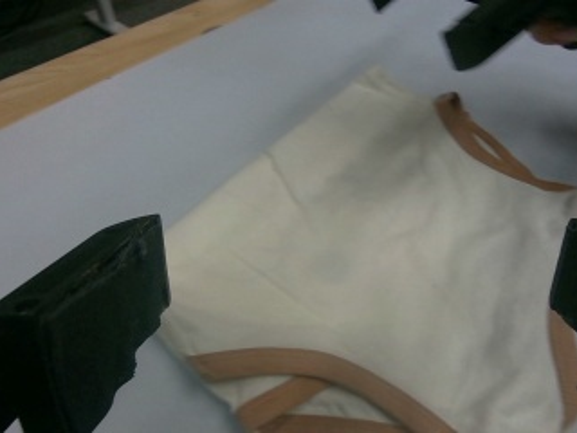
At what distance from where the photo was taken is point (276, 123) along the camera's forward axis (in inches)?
12.22

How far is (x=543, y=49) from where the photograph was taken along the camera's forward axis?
1.337ft

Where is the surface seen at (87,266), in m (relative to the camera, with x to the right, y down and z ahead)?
(-0.034, 0.008, 0.069)

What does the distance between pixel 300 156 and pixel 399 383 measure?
16.7 centimetres

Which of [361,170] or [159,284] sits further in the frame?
[361,170]

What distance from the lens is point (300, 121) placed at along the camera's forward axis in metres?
0.312

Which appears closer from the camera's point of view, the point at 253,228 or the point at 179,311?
the point at 179,311

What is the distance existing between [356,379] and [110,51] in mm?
402

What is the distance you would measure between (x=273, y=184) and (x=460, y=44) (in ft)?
0.472

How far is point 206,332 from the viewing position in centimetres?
20.1

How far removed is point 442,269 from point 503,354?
0.181ft

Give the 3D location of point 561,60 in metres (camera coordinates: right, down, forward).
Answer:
(0.295, -0.169, 0.395)

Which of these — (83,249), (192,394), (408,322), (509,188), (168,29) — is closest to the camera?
(83,249)

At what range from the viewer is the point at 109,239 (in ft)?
0.260

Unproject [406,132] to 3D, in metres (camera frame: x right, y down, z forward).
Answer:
(0.095, -0.067, 0.306)

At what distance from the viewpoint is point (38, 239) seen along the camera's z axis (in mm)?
238

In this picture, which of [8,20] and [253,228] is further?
[8,20]

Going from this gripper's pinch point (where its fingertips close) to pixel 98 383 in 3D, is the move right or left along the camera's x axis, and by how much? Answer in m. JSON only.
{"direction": "left", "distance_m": 0.051}

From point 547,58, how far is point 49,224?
479 mm

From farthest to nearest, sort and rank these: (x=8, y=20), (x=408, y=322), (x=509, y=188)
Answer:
(x=8, y=20)
(x=509, y=188)
(x=408, y=322)

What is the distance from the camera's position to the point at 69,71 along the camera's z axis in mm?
392

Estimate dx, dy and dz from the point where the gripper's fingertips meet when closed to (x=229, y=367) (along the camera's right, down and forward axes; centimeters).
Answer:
(-4.7, 6.2, 7.2)

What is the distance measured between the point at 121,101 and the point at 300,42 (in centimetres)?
18.3

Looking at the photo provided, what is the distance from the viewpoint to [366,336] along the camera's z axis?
0.653 feet

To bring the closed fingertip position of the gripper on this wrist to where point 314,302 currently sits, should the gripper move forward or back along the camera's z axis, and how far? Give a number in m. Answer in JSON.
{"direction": "forward", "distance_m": 0.100}

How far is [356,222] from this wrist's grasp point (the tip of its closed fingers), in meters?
0.137

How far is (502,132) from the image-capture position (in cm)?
31.2
